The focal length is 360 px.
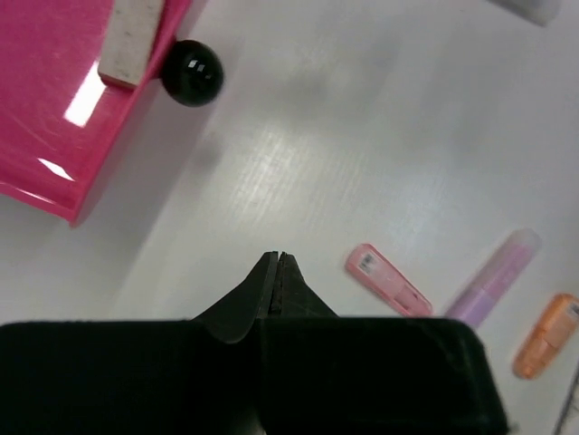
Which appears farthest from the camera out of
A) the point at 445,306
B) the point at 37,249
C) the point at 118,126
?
the point at 445,306

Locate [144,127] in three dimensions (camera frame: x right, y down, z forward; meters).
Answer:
(-0.116, -0.071, 0.275)

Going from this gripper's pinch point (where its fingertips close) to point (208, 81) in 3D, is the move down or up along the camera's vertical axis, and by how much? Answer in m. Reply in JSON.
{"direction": "up", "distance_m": 0.083}

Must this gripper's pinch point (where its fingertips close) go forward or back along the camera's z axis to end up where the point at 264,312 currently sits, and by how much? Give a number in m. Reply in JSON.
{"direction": "back", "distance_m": 0.064}

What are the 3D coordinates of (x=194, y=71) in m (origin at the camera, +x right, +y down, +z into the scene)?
(-0.045, -0.068, 0.163)

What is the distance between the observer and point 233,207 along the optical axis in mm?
282

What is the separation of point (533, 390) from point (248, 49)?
38.4cm

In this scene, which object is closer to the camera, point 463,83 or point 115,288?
point 115,288

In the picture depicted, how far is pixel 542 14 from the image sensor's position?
32.9 cm

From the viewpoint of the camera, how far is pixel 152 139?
276mm

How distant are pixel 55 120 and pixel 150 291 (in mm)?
146

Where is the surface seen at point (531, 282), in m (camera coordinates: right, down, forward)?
(0.215, 0.058, 0.316)

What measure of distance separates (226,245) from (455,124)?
0.736ft

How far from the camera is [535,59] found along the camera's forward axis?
1.070 feet

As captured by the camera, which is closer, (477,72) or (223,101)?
(223,101)

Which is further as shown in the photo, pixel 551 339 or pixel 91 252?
pixel 551 339

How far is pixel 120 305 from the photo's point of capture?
10.53 inches

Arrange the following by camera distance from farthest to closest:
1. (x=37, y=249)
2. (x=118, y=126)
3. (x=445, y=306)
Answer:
1. (x=445, y=306)
2. (x=37, y=249)
3. (x=118, y=126)

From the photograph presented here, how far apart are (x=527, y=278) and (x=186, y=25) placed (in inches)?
14.34

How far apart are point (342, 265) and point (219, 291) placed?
0.332 ft

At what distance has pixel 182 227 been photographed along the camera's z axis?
276mm

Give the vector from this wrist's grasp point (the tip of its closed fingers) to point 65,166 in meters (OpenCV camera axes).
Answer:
(-0.102, -0.043, 0.019)

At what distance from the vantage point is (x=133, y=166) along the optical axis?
273mm

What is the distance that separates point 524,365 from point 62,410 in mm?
373

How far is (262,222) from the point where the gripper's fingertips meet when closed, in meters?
0.138

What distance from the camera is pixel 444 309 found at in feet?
0.994

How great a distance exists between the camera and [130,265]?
10.62 inches
